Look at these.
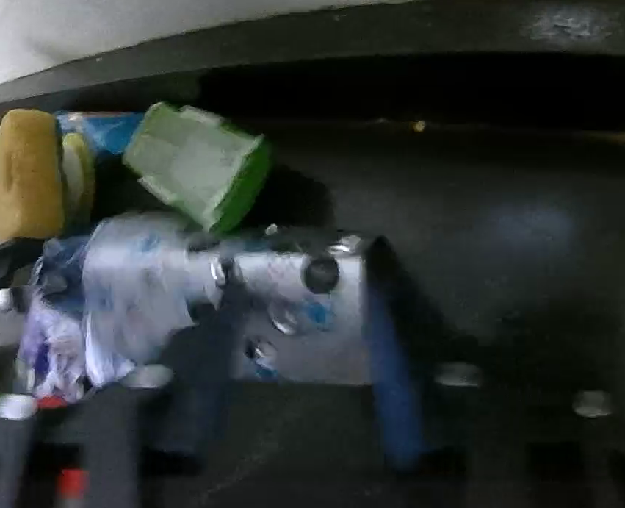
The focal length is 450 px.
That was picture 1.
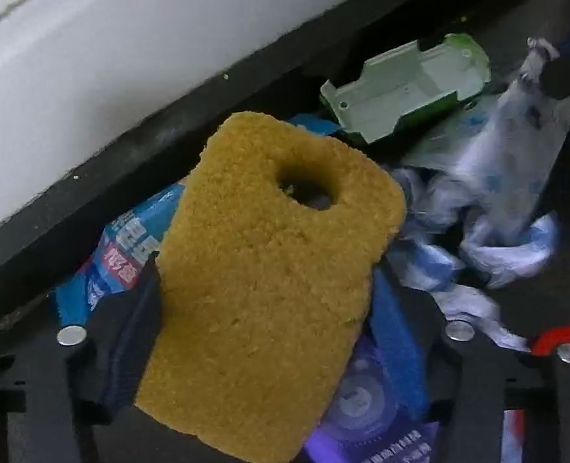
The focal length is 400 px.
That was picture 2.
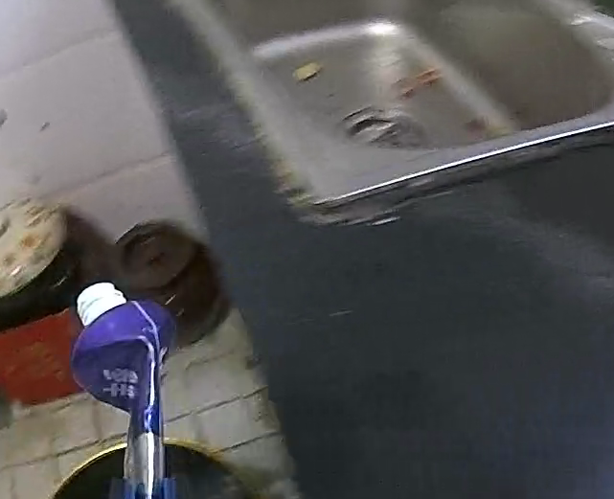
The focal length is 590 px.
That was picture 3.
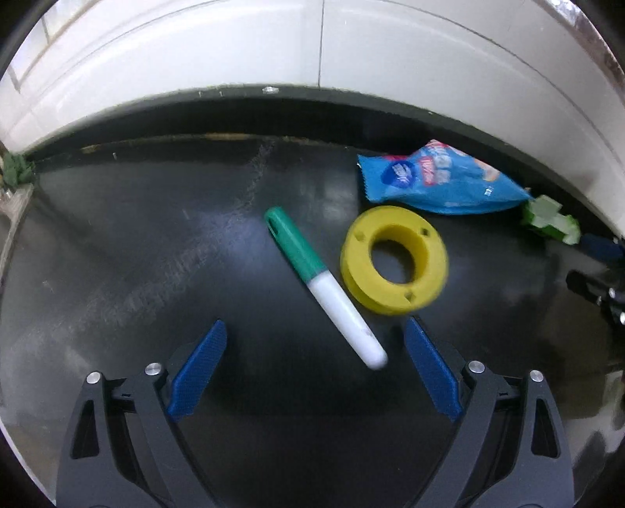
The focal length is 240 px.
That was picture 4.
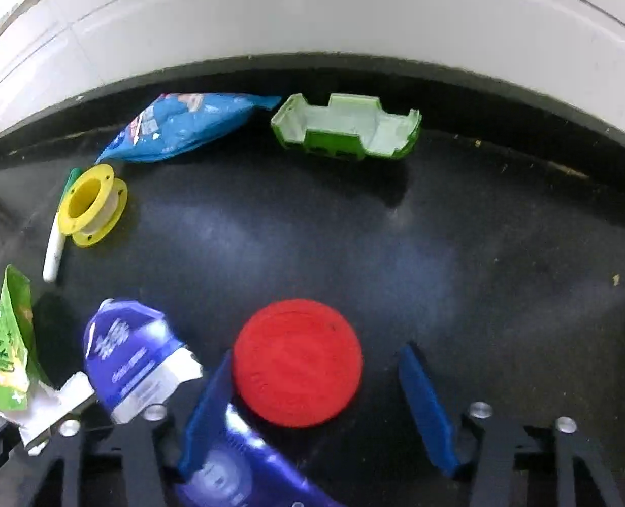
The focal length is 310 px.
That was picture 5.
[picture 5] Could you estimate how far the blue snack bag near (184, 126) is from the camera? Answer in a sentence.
The estimated depth of the blue snack bag near (184, 126) from the camera is 17.5 cm.
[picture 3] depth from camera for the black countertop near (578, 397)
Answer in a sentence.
In camera coordinates, the black countertop near (578, 397) has a depth of 25.9 cm.
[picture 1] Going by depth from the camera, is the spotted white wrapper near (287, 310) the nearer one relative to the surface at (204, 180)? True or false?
True.
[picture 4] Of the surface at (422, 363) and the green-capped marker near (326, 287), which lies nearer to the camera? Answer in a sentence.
Between the surface at (422, 363) and the green-capped marker near (326, 287), the one that comes first in depth is the surface at (422, 363).
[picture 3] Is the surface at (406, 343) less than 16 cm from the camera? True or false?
False.
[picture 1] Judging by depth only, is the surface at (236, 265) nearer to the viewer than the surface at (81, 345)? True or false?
True.
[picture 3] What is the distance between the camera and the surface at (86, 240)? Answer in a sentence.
The estimated depth of the surface at (86, 240) from the camera is 103.0 cm.
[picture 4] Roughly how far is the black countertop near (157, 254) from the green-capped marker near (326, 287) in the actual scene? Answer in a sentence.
The estimated distance from the green-capped marker near (326, 287) to the black countertop near (157, 254) is 10.6 cm.
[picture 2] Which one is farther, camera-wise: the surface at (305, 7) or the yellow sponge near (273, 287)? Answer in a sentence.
Between the surface at (305, 7) and the yellow sponge near (273, 287), the one lying at greater depth is the surface at (305, 7).
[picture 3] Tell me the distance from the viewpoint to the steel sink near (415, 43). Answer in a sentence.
The distance between the lens and the steel sink near (415, 43) is 72.9 cm.
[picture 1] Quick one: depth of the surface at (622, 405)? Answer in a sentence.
The distance between the lens and the surface at (622, 405) is 9.8 cm.
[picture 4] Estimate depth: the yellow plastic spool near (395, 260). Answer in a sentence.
The estimated depth of the yellow plastic spool near (395, 260) from the camera is 13.1 cm.
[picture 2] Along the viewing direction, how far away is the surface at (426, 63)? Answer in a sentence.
The range from the camera to the surface at (426, 63) is 16.0 cm.
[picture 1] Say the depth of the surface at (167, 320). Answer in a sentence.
The estimated depth of the surface at (167, 320) from the camera is 14.5 cm.
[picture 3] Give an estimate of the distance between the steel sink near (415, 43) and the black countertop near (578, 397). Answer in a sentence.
As the crow flies, the steel sink near (415, 43) to the black countertop near (578, 397) is 57.5 cm.
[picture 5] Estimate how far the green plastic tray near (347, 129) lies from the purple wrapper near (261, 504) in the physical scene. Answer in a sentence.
The purple wrapper near (261, 504) and the green plastic tray near (347, 129) sit about 17.7 cm from each other.
